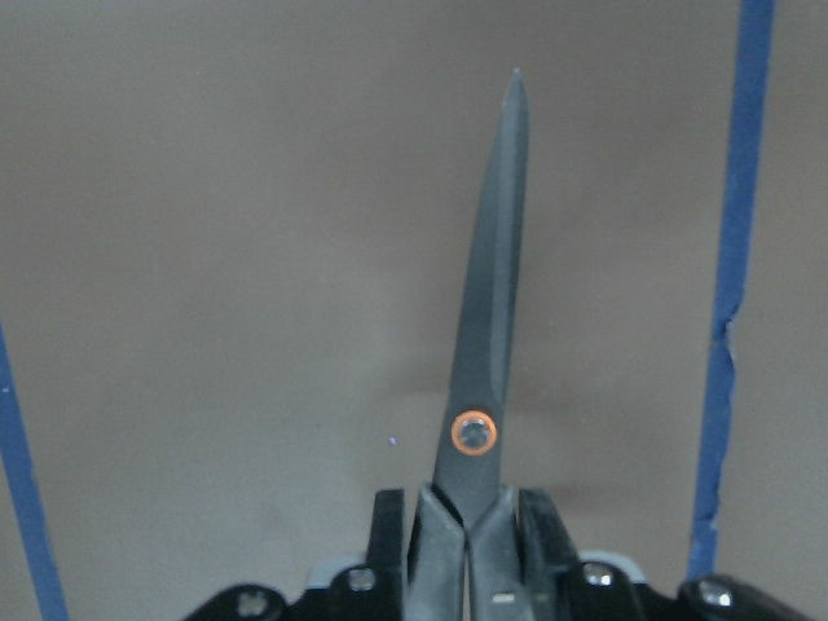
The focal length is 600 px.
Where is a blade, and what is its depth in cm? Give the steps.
Position in the image: (467, 471)
Edge pixels: (462, 521), (497, 131)
Size in the image = √((497 - 462)² + (521 - 131)²) = 392 px
Actual size ≈ 9.3 cm
Depth = focal length · actual size / size in the image = 600 · 9.3 / 392 = 14.2 cm
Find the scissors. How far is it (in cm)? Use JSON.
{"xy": [484, 529], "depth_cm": 14.0}
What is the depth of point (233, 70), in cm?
17.3
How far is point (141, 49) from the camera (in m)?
0.171
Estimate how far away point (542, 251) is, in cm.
18.8
